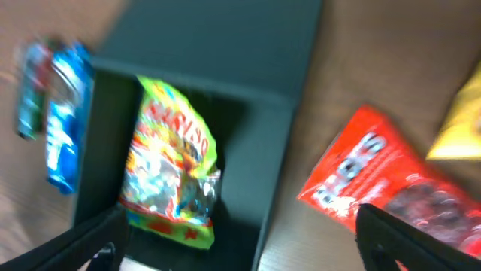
sideways move to the yellow packet @ (456, 145)	191mm right.
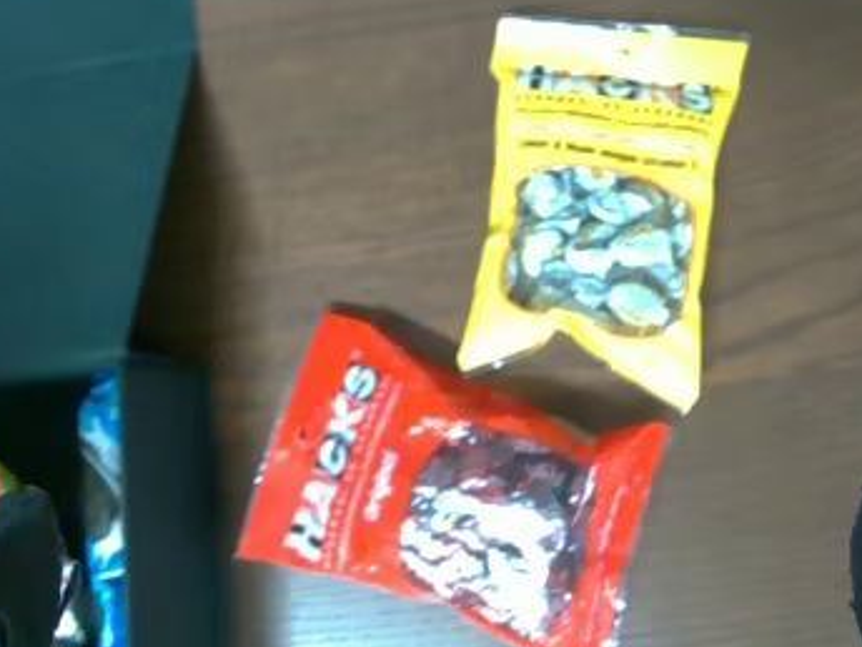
sideways move to the yellow packet @ (620, 91)	78mm right.
